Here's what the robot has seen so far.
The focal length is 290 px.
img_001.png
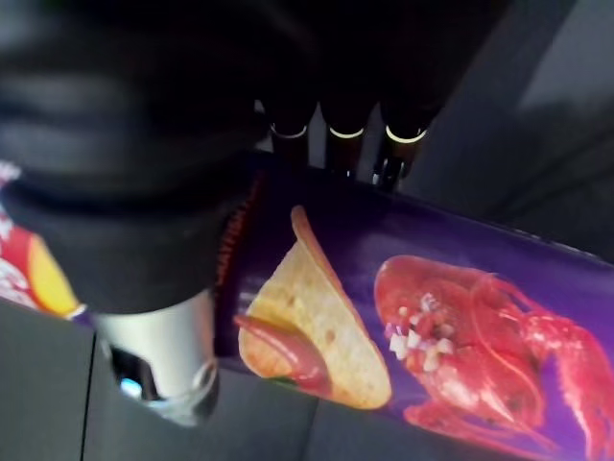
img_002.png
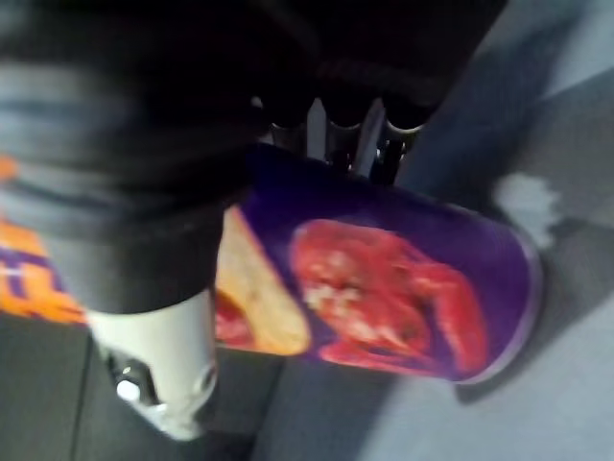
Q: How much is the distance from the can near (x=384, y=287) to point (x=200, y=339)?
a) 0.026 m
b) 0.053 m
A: b) 0.053 m
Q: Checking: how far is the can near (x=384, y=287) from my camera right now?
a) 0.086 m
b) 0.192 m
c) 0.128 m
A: a) 0.086 m
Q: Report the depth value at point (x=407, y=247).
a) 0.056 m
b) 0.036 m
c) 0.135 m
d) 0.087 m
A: d) 0.087 m
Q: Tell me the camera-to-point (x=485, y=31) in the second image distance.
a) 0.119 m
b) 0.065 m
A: b) 0.065 m
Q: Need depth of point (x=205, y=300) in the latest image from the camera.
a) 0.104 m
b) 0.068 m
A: b) 0.068 m
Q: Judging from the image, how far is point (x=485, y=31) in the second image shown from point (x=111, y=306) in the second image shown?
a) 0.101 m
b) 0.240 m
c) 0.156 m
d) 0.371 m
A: a) 0.101 m
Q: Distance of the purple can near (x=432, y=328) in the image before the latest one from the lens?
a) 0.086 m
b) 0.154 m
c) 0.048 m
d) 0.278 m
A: a) 0.086 m
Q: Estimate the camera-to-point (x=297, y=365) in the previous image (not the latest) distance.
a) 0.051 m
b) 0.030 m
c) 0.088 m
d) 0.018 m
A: c) 0.088 m
